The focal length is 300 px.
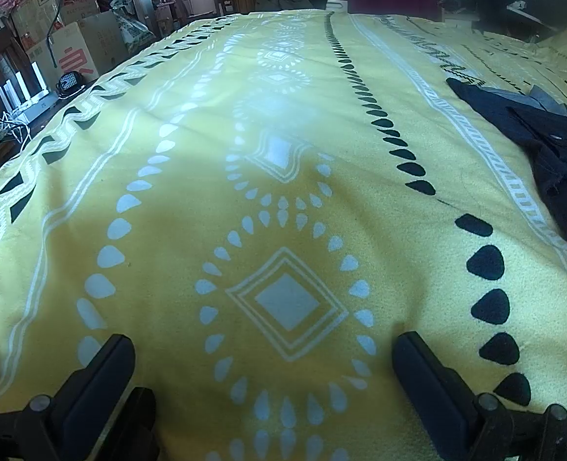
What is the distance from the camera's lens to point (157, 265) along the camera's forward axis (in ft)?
0.463

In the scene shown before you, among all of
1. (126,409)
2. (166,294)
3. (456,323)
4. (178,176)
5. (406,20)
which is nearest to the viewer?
(126,409)

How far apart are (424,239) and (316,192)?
64mm

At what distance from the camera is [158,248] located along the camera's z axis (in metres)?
0.148

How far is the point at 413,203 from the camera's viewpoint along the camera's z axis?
0.157m

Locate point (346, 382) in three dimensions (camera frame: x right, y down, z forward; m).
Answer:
(0.023, 0.054, 0.096)

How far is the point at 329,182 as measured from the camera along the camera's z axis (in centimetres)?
17.5

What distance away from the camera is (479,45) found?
45.2 cm

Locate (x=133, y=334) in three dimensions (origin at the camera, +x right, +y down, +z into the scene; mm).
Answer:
(-66, 45, 115)

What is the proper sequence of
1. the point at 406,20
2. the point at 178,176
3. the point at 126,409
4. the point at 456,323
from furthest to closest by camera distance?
the point at 406,20 → the point at 178,176 → the point at 456,323 → the point at 126,409

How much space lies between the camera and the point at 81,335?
0.113 metres

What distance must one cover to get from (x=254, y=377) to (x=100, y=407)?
56 millimetres

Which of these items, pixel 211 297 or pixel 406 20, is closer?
pixel 211 297

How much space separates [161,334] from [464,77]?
0.433 m

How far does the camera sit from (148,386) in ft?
0.325

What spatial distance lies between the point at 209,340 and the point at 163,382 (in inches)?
1.03

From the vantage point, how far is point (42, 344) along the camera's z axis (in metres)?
0.106

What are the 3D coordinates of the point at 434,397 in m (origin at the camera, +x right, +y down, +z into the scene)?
(0.046, 0.048, 0.071)

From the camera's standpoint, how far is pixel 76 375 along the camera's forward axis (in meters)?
0.067

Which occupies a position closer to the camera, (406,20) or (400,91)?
(400,91)

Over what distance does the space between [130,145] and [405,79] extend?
307 millimetres

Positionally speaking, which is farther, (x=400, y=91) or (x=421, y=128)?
(x=400, y=91)

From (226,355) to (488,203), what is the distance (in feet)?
0.540
